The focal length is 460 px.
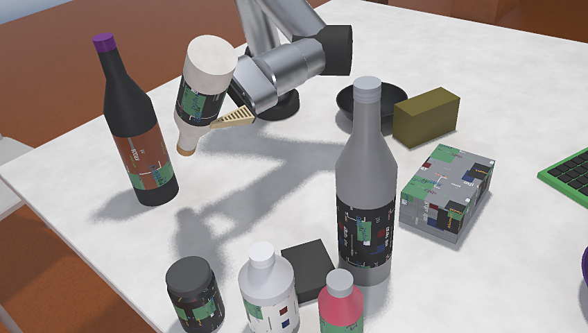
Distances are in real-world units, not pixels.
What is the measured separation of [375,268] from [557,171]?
0.388 meters

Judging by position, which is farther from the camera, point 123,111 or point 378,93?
point 123,111

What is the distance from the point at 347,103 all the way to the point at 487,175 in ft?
1.209

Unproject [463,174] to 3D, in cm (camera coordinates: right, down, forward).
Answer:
(26.5, 1.2, 71.7)

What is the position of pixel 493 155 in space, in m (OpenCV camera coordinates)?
(0.369, -0.021, 0.849)

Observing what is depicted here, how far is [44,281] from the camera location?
1.739 meters

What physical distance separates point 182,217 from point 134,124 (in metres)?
0.179

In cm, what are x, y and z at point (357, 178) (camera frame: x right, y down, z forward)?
(7.4, 1.4, 53.2)

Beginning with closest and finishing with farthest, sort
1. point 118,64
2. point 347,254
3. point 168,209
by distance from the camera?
point 347,254, point 118,64, point 168,209

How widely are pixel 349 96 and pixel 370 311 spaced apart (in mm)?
523

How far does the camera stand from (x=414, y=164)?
0.849 m

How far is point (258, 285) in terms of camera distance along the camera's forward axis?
0.525m

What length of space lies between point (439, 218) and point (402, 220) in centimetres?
6.9

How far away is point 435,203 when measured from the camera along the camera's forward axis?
0.672 m

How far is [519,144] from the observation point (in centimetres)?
86.7

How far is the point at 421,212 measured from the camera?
696 mm

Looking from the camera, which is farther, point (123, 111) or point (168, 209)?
point (168, 209)

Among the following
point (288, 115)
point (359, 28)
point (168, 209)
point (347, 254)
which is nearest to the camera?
point (347, 254)

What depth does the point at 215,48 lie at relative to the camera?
1.812 ft

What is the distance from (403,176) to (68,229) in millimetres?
595

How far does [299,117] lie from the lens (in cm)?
100.9

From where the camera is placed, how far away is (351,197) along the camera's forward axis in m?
0.550

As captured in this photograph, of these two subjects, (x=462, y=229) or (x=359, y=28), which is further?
(x=359, y=28)
